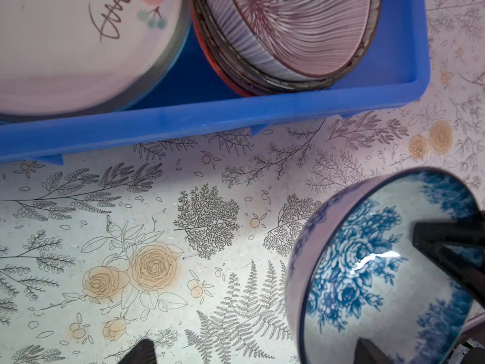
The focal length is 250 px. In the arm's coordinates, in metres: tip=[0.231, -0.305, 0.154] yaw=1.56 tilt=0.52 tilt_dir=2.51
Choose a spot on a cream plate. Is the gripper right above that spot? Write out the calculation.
Cream plate: pixel (24, 45)
Going straight down, the gripper lands at: (203, 260)
Gap right in the picture ≈ -0.112 m
Gap up in the picture ≈ 0.143 m
Picture right, in the arm's axes = (cos(yaw), sin(yaw)) = (cos(1.56), sin(1.56)) = (0.011, 1.000)
Picture up, in the arm's axes = (-sin(yaw), cos(yaw)) = (-1.000, 0.011)
Move = gap right · picture right + gap up · picture up = -0.112 · (0.011, 1.000) + 0.143 · (-1.000, 0.011) = (-0.144, -0.110) m
New position = tip + move = (0.231, -0.305) + (-0.144, -0.110) = (0.087, -0.415) m
Length of the move = √((-0.144)² + (-0.110)²) = 0.181 m
Lined up (within 0.02 m)? 0.181 ≥ 0.02, so no
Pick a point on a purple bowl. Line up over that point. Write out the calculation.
Purple bowl: pixel (288, 21)
Going straight down, the gripper lands at: (203, 260)
Gap right in the picture ≈ 0.054 m
Gap up in the picture ≈ 0.173 m
Picture right, in the arm's axes = (cos(yaw), sin(yaw)) = (cos(1.56), sin(1.56)) = (0.011, 1.000)
Picture up, in the arm's axes = (-sin(yaw), cos(yaw)) = (-1.000, 0.011)
Move = gap right · picture right + gap up · picture up = 0.054 · (0.011, 1.000) + 0.173 · (-1.000, 0.011) = (-0.172, 0.056) m
New position = tip + move = (0.231, -0.305) + (-0.172, 0.056) = (0.059, -0.249) m
Length of the move = √((-0.172)² + 0.056²) = 0.181 m
Lined up to begin with (within 0.02 m)? 0.181 ≥ 0.02, so no
